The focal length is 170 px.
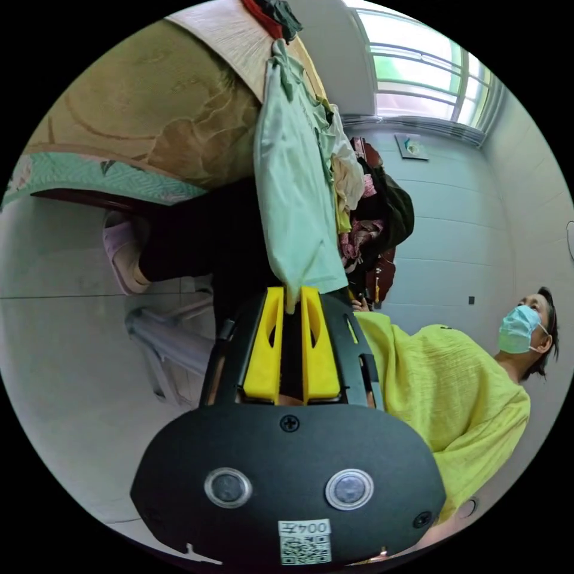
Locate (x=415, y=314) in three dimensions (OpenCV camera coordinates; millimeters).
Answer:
(1604, 264, 1762)

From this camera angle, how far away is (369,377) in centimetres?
6.6

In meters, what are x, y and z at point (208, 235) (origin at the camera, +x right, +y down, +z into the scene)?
(-0.151, -0.110, 0.288)

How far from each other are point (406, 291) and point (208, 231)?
2.220 meters

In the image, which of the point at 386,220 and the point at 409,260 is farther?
the point at 409,260

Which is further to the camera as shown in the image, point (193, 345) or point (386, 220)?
point (386, 220)

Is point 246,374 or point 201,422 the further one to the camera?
point 246,374

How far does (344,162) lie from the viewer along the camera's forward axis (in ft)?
2.046

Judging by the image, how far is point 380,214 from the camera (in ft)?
2.889

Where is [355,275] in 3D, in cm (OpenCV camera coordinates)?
(55.3, -14.2, 131.3)

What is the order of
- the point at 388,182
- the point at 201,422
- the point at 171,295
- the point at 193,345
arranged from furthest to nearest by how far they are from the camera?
the point at 388,182, the point at 171,295, the point at 193,345, the point at 201,422

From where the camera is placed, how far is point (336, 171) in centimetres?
66.5

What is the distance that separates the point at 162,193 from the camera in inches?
8.87

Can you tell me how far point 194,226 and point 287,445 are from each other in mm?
352

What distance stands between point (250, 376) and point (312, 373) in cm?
2.7

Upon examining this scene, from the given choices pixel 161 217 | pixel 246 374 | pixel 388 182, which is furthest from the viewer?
pixel 388 182

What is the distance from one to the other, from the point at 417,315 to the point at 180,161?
242.8 cm

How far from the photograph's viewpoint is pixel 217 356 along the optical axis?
0.243 ft

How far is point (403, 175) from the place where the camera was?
5.174ft

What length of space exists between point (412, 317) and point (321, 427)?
2.348 metres

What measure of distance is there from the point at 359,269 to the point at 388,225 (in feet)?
1.390

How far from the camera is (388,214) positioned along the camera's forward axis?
2.783 feet

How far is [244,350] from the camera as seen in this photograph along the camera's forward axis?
7.5 centimetres
